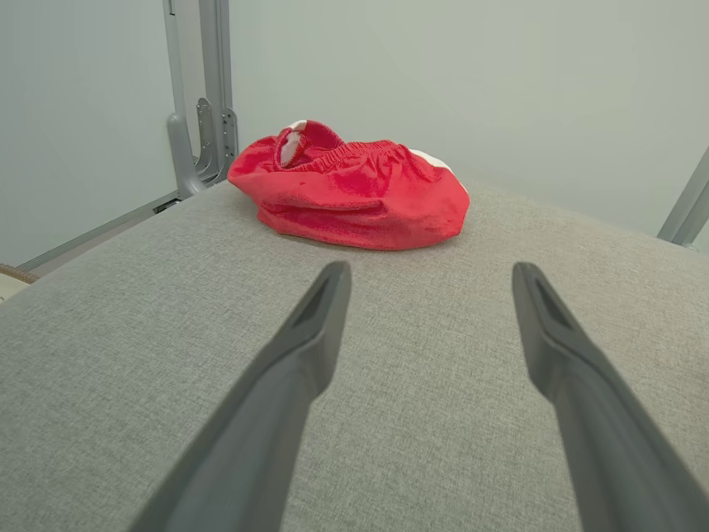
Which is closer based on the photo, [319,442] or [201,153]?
[319,442]

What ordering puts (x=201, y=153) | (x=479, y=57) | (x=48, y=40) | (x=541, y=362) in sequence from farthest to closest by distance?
(x=201, y=153), (x=479, y=57), (x=48, y=40), (x=541, y=362)

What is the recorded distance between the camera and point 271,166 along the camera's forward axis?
15.64 inches

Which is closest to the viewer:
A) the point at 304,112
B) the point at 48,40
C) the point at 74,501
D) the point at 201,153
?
the point at 74,501

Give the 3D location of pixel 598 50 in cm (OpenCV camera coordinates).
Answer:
(40.8, -36.4, 60.9)

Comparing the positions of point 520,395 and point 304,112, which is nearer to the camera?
point 520,395

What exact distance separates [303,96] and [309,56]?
84 millimetres

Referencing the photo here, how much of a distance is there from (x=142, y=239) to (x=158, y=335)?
113mm

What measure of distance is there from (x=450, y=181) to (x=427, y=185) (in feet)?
0.071

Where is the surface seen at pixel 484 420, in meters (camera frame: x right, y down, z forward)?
(0.074, 0.088, 0.223)

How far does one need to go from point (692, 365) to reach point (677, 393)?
0.037 metres

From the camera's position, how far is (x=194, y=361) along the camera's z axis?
0.254 m

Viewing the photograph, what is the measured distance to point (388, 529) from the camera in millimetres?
188

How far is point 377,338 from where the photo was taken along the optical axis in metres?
0.266

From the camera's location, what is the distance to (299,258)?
32.8 centimetres

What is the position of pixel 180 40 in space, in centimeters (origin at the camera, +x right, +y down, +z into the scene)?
(-34.2, -44.5, 83.1)

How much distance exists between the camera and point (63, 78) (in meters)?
0.649

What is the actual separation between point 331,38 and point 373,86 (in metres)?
0.122

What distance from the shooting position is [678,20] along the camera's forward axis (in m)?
0.540

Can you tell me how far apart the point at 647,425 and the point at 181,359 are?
24.6 centimetres

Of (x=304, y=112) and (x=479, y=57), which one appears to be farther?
(x=304, y=112)

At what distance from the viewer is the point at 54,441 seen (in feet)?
0.720

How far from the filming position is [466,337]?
268 millimetres
